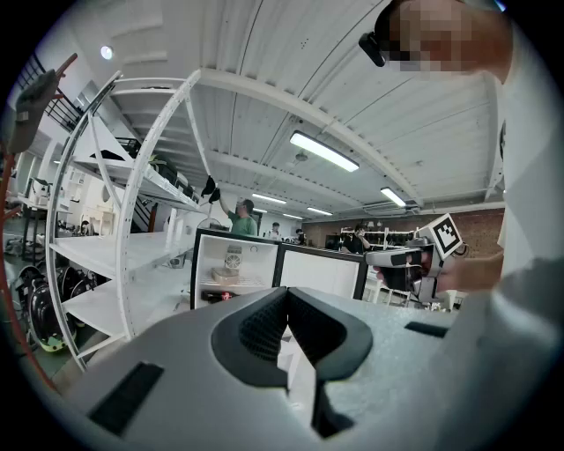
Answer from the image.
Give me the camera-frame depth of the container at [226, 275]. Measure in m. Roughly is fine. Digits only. 0.63
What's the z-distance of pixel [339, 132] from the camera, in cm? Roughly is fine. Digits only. 146
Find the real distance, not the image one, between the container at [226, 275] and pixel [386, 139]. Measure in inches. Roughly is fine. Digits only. 100
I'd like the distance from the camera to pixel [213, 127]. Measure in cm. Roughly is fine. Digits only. 188
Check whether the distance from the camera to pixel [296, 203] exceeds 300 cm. Yep
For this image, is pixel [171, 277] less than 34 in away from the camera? Nope
